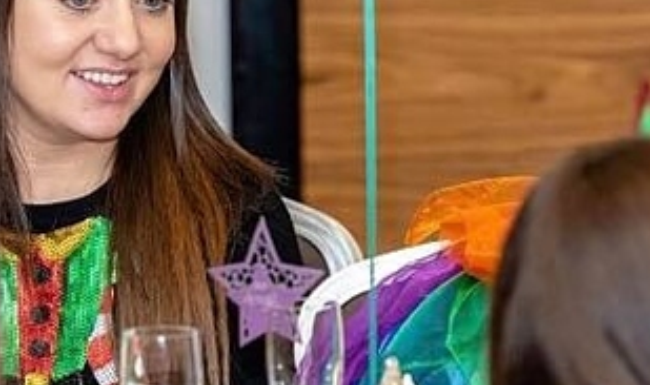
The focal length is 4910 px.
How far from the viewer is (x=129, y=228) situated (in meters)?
4.78

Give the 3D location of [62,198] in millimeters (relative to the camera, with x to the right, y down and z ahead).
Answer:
(-261, 6, 4869)

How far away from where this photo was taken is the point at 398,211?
7001 millimetres

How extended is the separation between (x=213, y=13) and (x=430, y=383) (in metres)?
2.60

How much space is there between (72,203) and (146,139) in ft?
0.42

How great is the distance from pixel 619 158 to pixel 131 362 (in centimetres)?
67

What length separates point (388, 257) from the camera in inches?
184

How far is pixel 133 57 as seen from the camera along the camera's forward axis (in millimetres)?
4749

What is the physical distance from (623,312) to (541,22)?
3968 millimetres

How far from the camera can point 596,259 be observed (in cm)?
301

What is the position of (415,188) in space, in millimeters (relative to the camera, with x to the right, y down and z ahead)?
(129, -6, 6997)

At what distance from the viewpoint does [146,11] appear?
480cm

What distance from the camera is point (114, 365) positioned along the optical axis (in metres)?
4.65

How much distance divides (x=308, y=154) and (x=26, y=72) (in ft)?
7.21

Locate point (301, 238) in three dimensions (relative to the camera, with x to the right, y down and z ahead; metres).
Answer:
(-0.02, 0.05, 5.06)

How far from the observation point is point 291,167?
23.0 ft

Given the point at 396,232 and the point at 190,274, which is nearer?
the point at 190,274

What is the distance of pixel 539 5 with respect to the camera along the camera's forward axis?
6.94 metres

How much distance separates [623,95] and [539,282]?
3.95 meters

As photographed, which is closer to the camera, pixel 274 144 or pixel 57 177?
pixel 57 177

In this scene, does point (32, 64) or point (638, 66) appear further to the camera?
point (638, 66)
